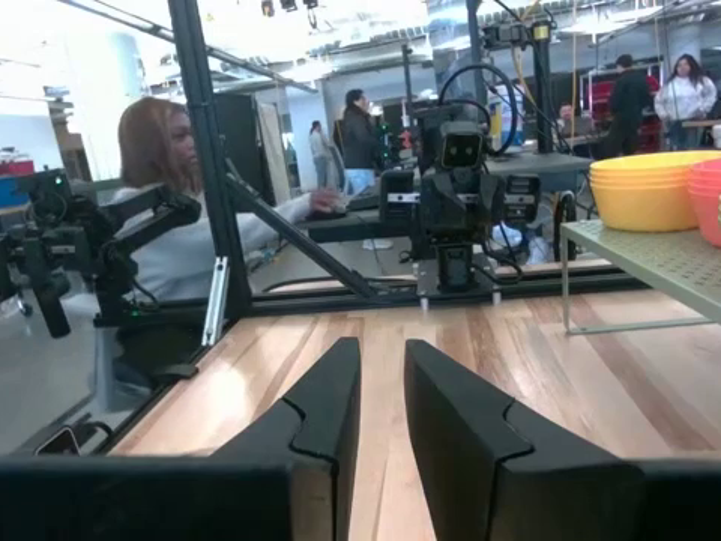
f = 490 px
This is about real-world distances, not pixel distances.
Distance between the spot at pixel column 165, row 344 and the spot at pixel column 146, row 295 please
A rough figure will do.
Taking depth into account, the spot at pixel column 165, row 344 and the spot at pixel column 146, row 295 are 99 mm apart.

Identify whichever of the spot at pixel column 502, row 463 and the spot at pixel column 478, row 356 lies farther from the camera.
Out of the spot at pixel column 502, row 463 and the spot at pixel column 478, row 356, the one further from the camera is the spot at pixel column 478, row 356.

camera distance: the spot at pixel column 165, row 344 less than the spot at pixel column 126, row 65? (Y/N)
Y

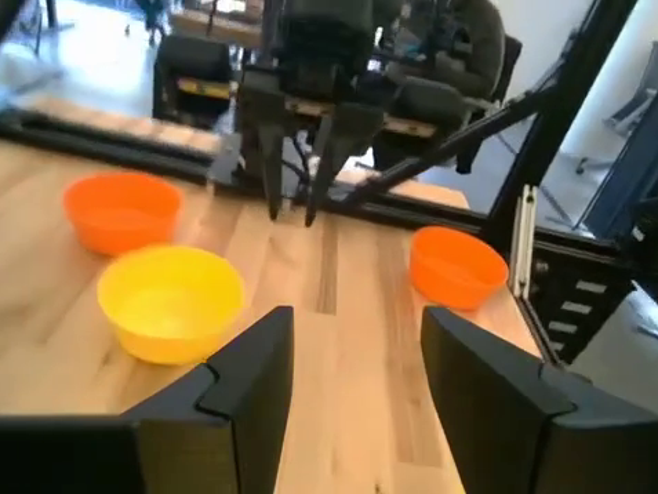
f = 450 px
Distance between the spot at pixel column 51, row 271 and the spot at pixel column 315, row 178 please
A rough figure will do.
Taking depth into account, the spot at pixel column 51, row 271 and the spot at pixel column 315, row 178 are 308 mm apart.

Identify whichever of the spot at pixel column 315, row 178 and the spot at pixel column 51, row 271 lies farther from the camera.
Out of the spot at pixel column 315, row 178 and the spot at pixel column 51, row 271, the one further from the camera is the spot at pixel column 51, row 271.

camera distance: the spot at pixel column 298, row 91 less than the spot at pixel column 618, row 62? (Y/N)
Y

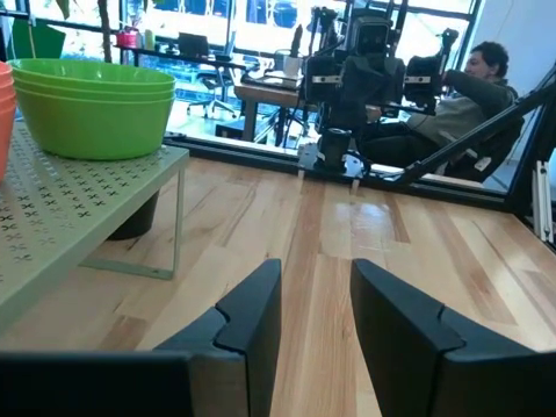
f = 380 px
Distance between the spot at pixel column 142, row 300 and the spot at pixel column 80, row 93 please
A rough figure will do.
Taking depth into account, the spot at pixel column 142, row 300 and the spot at pixel column 80, row 93 are 193 mm apart.

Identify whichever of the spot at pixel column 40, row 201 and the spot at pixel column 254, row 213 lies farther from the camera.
Out of the spot at pixel column 40, row 201 and the spot at pixel column 254, row 213, the one further from the camera is the spot at pixel column 254, row 213.

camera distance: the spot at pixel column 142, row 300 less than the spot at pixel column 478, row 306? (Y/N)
Y

